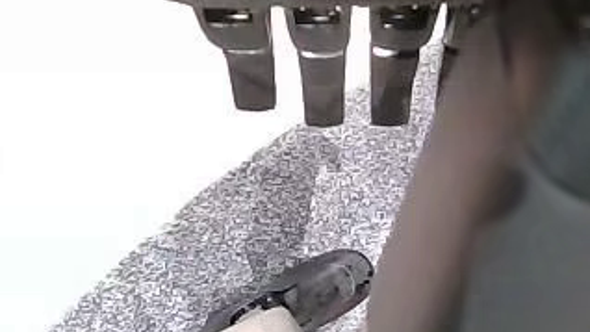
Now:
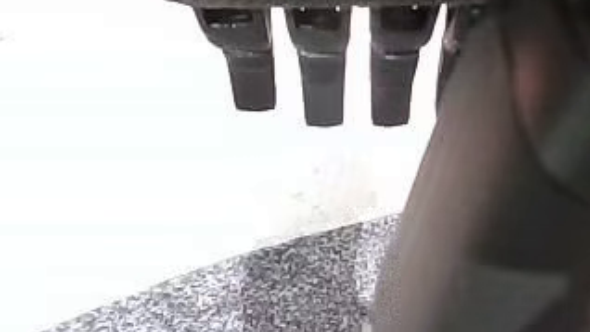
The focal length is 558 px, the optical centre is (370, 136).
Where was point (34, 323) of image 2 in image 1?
[77, 289]
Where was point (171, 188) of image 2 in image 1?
[138, 151]
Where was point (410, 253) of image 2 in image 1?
on the gripper
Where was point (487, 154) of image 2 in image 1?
on the gripper
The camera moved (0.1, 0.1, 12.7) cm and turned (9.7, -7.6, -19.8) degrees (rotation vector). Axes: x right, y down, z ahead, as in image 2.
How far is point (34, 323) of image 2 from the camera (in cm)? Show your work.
Match in image 1: (77, 289)
Lens distortion: small
With the camera's turn undone = (77, 289) rotated by (-9.7, 7.6, 19.8) degrees = (105, 284)
Disparity in x = 105 − 34 = 71 px
Pixels from centre = 105 − 370 = -265 px
Depth = (focal length × move right − pixels from centre × move ahead) / disparity = (558 × 0.1 − (-265) × 12.7) / 71 = (55.8 − (-3365.5)) / 71 = 3421.3 / 71 = 48.2 cm
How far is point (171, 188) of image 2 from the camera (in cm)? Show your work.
Match in image 1: (138, 151)
Lens distortion: small
With the camera's turn undone = (138, 151) rotated by (-9.7, 7.6, 19.8) degrees = (211, 177)
Disparity in x = 211 − 171 = 40 px
Pixels from centre = 211 − 370 = -159 px
Depth = (focal length × move right − pixels from centre × move ahead) / disparity = (558 × 0.1 − (-159) × 12.7) / 40 = (55.8 − (-2019.3)) / 40 = 2075.1 / 40 = 51.9 cm
